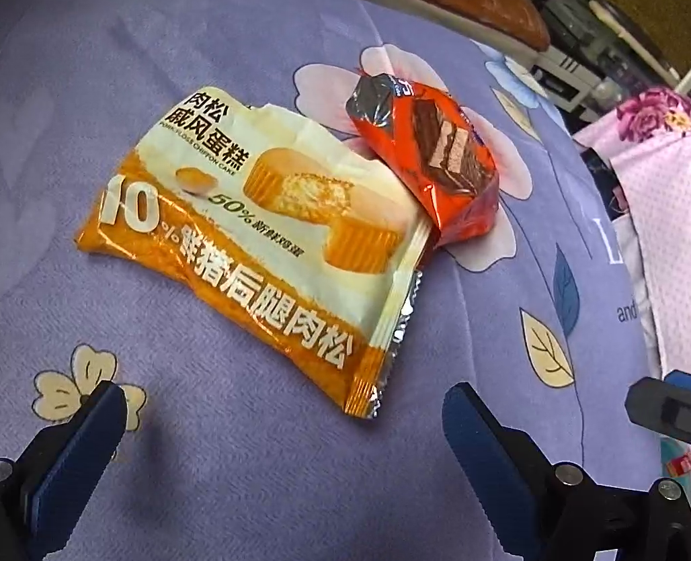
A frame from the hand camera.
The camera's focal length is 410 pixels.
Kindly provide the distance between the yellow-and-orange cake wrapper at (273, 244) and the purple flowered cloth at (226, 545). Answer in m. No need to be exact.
Roughly 0.11m in a straight line.

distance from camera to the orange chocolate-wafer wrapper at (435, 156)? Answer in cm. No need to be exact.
17cm from the camera.

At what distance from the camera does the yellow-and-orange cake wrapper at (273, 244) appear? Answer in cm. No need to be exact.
I'd say 14cm.

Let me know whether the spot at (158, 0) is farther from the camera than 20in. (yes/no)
no

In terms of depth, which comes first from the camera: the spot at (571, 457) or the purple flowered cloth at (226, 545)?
The purple flowered cloth at (226, 545), it seems.

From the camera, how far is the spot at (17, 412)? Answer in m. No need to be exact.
Somewhere near 0.10m.

